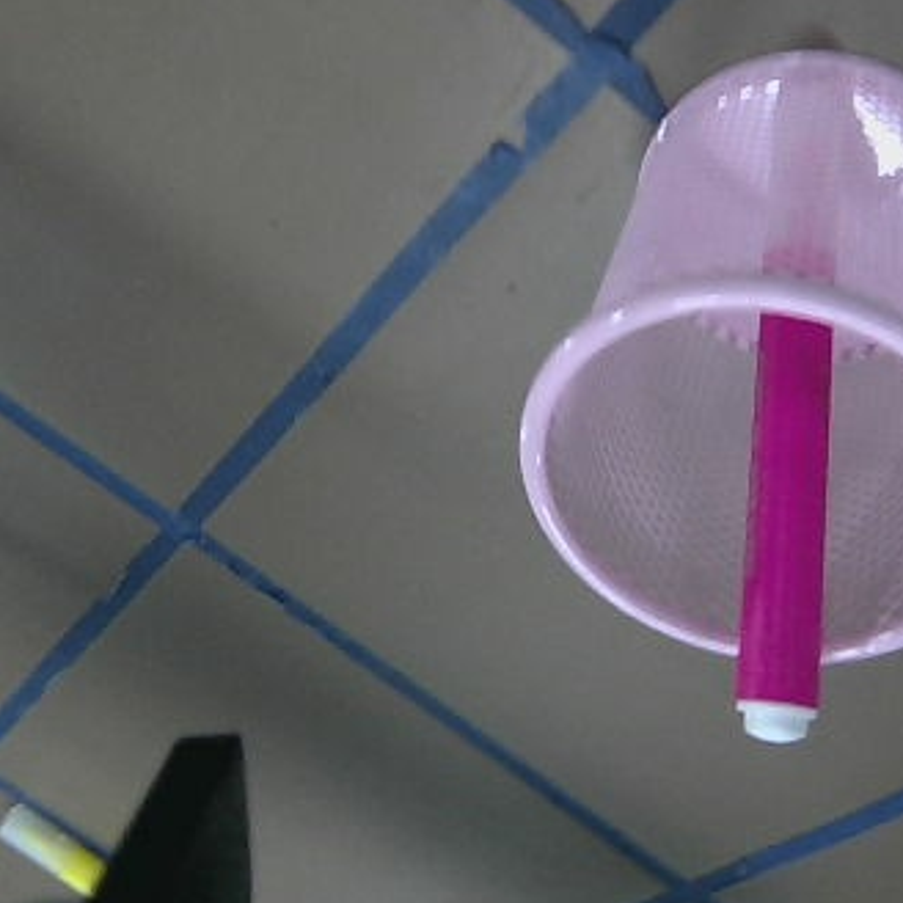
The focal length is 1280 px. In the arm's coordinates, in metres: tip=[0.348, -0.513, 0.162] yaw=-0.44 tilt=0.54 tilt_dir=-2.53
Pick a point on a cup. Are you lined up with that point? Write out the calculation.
Cup: pixel (860, 172)
Where the gripper would land: (749, 312)
Error right in the picture ≈ 0.017 m
Error up in the picture ≈ 0.022 m
Picture right, in the arm's axes = (cos(yaw), sin(yaw)) = (cos(-0.44), sin(-0.44)) = (0.905, -0.426)
Picture up, in the arm's axes = (-sin(yaw), cos(yaw)) = (0.426, 0.905)
Move = error right * picture right + error up * picture up = 0.017 * (0.905, -0.426) + 0.022 * (0.426, 0.905) = (0.025, 0.013) m
Target = tip + move = (0.348, -0.513) + (0.025, 0.013) = (0.373, -0.500) m
Length of the move = sqrt(0.025^2 + 0.013^2) = 0.028 m
Lined up (within 0.02 m)? 0.028 >= 0.02, so no
